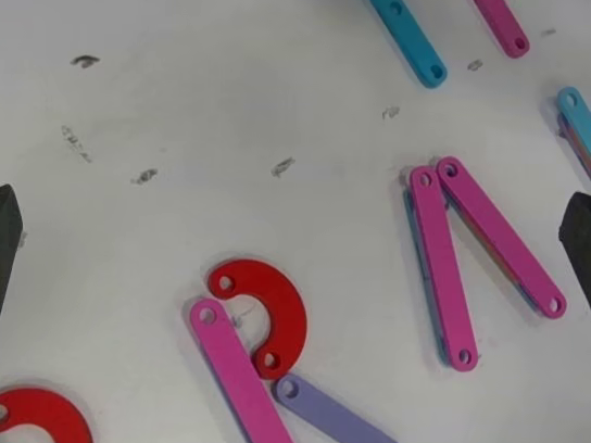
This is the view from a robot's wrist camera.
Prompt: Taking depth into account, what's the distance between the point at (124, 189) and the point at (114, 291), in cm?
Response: 5.8 centimeters

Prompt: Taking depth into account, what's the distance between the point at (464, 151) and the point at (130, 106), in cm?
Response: 22.7 centimeters

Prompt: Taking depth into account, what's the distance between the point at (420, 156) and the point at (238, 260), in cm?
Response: 15.0 centimeters

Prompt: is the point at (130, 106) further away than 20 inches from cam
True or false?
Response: false

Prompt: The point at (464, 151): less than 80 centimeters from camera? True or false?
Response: true

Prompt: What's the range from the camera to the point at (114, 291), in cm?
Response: 37.6 centimeters

